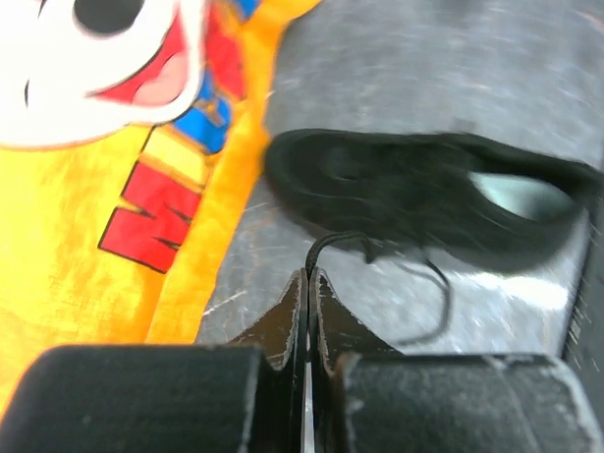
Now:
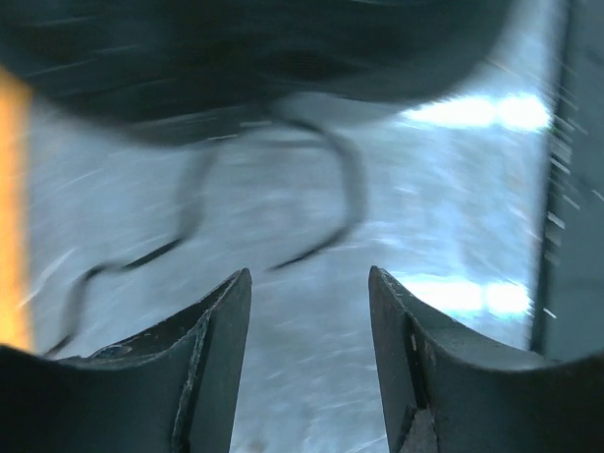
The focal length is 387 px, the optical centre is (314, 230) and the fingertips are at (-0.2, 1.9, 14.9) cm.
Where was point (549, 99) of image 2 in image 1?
[571, 295]
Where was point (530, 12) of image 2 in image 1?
[570, 245]
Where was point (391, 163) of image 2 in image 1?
[472, 304]
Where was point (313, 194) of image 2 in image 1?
[420, 306]
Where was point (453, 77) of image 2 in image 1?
[522, 267]
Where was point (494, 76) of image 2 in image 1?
[544, 273]
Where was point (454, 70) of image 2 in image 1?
[523, 264]
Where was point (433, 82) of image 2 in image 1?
[510, 266]
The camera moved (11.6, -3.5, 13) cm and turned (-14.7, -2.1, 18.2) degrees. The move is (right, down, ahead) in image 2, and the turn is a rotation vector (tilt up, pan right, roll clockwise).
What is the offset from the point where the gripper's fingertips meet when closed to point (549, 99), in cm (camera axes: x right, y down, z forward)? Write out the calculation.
Match in image 1: (571, 295)
Lens distortion: small, but the point shifts too little to triangulate reliably
Depth by eye ≈ 21.5 cm
Right of the camera ≈ 13.3 cm
Down from the camera ≈ -7.4 cm
From the fingertips = (right, down, depth) − fingertips = (13.3, -7.4, 21.5) − (-0.2, 1.9, 14.9) = (13.5, -9.3, 6.6) cm
If I closed now, would that point be between the fingertips? no
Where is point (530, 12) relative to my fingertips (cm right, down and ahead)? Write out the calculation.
Match in image 1: (570, 245)
Lens distortion: small
Without the rotation = (570, 245) rotated by (14.7, 2.1, -18.2) degrees = (580, 54)
Shift in x = 580 − 530 = 50 px
Pixels from centre = 580 − 314 = 266 px
Depth = (focal length × move right − pixels from centre × move ahead) / shift = (387 × 11.6 − 266 × 13) / 50 = (4489.2 − 3458) / 50 = 1031.2 / 50 = 20.6 cm
Right of the camera ≈ 11.7 cm
Down from the camera ≈ -11.8 cm
From the fingertips = (right, down, depth) − fingertips = (11.7, -11.8, 20.6) − (-0.2, 1.9, 14.9) = (11.9, -13.7, 5.7) cm
If I closed now, would that point be between the fingertips? no
